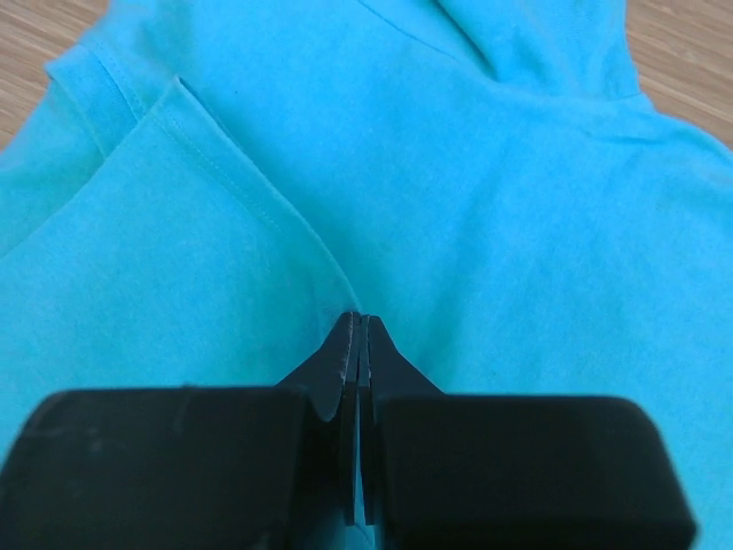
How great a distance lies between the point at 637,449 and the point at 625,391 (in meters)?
0.164

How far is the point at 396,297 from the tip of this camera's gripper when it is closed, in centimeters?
2.7

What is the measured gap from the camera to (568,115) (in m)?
0.192

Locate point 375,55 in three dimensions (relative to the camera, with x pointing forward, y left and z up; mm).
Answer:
(193, -3, 95)

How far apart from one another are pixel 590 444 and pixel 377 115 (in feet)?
0.572

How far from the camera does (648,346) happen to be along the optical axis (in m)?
0.175

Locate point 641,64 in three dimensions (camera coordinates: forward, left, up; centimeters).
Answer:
(20.5, -12.6, 9.7)

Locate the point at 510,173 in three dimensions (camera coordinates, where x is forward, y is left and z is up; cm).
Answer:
(18.5, -5.9, 4.2)

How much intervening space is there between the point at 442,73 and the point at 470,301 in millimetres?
100

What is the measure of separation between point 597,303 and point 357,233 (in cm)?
9.9

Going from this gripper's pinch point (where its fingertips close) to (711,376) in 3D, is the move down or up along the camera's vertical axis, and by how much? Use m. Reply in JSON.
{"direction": "down", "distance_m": 0.022}

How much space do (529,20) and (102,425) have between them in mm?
225

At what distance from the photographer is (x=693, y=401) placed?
0.172 meters

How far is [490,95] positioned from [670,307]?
4.49 inches

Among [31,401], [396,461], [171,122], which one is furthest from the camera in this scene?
[171,122]

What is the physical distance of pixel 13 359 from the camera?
148 millimetres

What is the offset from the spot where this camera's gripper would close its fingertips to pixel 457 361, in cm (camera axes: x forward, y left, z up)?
(1.8, -3.6, -1.5)

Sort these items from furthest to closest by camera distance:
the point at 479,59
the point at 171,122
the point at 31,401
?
1. the point at 479,59
2. the point at 171,122
3. the point at 31,401

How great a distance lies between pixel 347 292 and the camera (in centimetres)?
16.8

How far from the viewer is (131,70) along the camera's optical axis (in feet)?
0.553

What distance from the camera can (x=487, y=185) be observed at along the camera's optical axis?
18.3 centimetres

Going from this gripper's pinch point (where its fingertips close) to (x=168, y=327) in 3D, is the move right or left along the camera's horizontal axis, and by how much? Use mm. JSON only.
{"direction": "left", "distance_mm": 67}

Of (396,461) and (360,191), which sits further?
(360,191)

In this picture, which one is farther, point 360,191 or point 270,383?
point 360,191

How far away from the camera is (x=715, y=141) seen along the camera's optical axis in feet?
0.642

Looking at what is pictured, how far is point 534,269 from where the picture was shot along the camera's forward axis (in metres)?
0.177
